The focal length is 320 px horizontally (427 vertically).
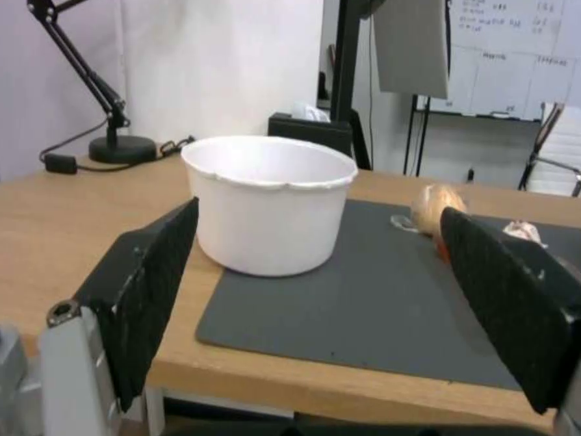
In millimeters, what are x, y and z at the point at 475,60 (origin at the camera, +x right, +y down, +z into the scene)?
(1512, -963, 2548)

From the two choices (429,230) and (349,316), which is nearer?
(349,316)

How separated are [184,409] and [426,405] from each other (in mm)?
1117

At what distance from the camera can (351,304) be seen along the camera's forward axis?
0.353 meters

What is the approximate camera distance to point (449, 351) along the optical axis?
1.000ft

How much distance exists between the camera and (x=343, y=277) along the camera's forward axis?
39.7 cm

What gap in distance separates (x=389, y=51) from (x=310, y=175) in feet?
5.338

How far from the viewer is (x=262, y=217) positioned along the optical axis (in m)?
0.356

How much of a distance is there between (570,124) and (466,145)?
31.98 inches

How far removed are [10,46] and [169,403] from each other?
962 mm

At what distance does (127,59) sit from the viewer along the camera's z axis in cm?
86.1

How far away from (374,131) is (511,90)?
1.120 metres

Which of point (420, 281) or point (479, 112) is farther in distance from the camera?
point (479, 112)

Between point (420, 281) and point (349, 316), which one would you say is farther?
point (420, 281)

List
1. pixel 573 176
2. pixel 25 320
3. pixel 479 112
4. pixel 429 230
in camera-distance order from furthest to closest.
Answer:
pixel 479 112 > pixel 573 176 > pixel 429 230 > pixel 25 320

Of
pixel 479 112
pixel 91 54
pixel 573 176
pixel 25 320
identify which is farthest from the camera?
pixel 479 112

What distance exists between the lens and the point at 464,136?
9.489 feet

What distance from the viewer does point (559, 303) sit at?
7.4 cm

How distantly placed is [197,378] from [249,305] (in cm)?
7.9

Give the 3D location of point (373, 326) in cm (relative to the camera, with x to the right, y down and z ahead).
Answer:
(8.6, 8.5, 32.6)

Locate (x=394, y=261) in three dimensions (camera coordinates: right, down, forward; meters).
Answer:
(0.146, 0.046, 0.439)

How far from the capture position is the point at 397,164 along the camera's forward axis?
299.7 cm

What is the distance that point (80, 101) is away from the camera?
2.856ft
